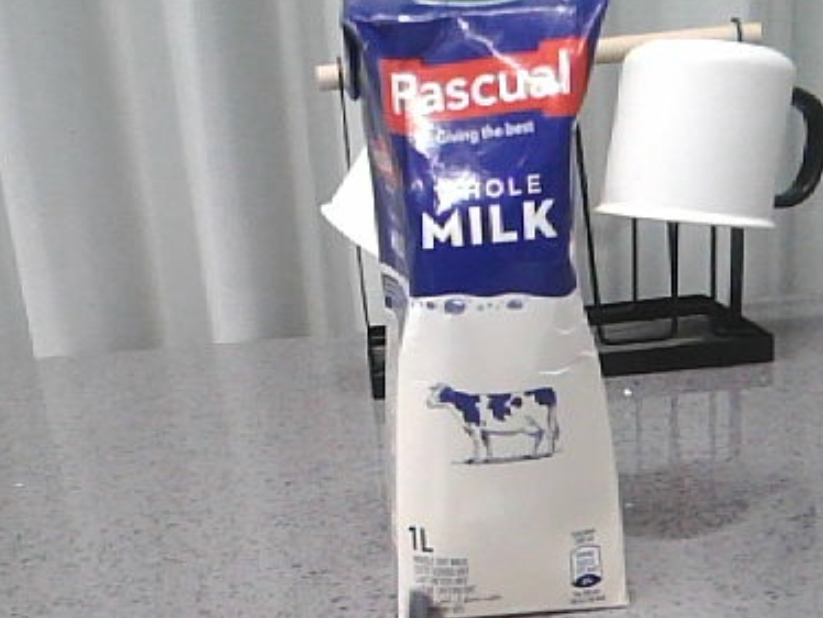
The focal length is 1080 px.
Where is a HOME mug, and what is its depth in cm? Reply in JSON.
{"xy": [703, 102], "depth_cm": 53.8}
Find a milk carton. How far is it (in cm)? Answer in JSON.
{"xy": [469, 78], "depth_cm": 29.1}
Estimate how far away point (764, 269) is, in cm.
77.8
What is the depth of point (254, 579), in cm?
40.2
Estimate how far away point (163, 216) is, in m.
0.78
